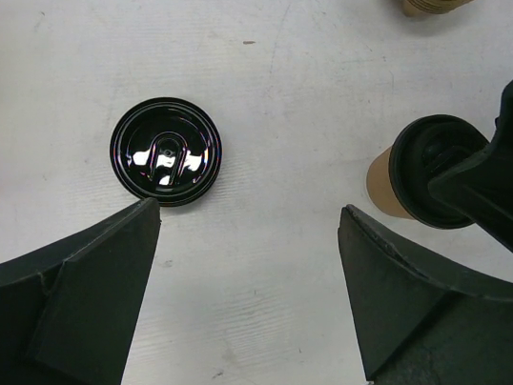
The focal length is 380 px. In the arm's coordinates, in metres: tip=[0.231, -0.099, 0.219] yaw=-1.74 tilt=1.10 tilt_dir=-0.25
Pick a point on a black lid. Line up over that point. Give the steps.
Black lid: pixel (165, 148)
Where the gripper would land: (225, 230)
Offset right in the image ≈ -0.054 m
Offset up in the image ≈ 0.067 m
Image right, in the arm's axes = (cos(yaw), sin(yaw)) = (cos(-1.74), sin(-1.74)) = (-0.168, -0.986)
Image up, in the arm's axes = (-sin(yaw), cos(yaw)) = (0.986, -0.168)
Move = offset right × image right + offset up × image up = -0.054 × (-0.168, -0.986) + 0.067 × (0.986, -0.168) = (0.075, 0.042) m
Target = tip + move = (0.231, -0.099) + (0.075, 0.042) = (0.306, -0.057) m
Length of the move = √(0.075² + 0.042²) = 0.086 m
Lined up before the move (within 0.02 m)? 0.086 ≥ 0.02, so no
